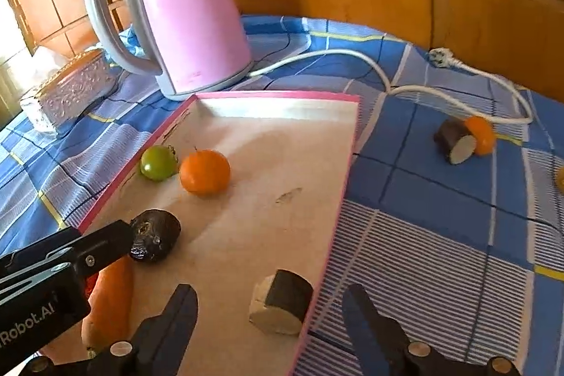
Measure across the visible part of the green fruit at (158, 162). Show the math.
True size ≈ 3.4 cm
Opposite edges: (158, 144), (158, 182)
Size in pixels = 182 - 144 = 38 px
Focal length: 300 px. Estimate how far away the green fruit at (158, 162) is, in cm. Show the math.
Distance = focal length * true size / size in pixels = 300 * 3.4 / 38 = 26.8 cm
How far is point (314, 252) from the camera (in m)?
0.194
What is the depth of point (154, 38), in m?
0.308
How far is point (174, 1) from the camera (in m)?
0.278
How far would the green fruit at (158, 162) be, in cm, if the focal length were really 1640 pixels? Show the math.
Distance = focal length * true size / size in pixels = 1640 * 3.4 / 38 = 146.7 cm
